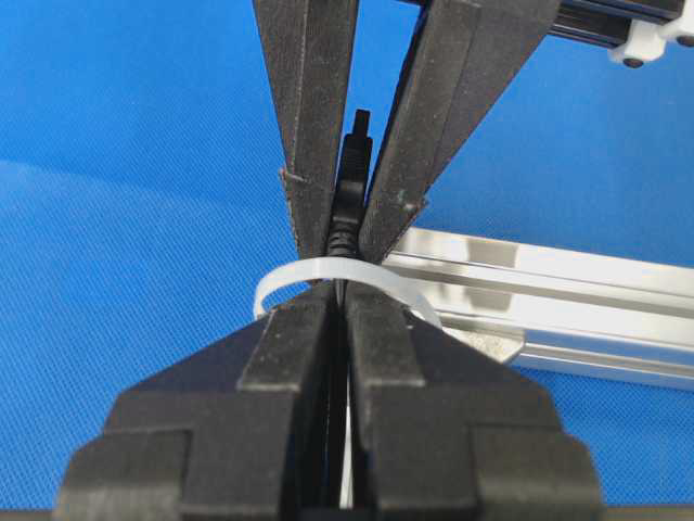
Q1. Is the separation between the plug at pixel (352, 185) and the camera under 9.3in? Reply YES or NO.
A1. YES.

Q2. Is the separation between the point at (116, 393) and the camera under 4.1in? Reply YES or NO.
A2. NO.

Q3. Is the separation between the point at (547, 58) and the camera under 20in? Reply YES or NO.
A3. YES.

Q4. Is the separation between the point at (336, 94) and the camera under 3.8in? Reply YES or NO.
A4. NO.

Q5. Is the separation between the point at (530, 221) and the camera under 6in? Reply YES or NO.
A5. NO.

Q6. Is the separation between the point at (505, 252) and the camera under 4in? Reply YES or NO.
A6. NO.

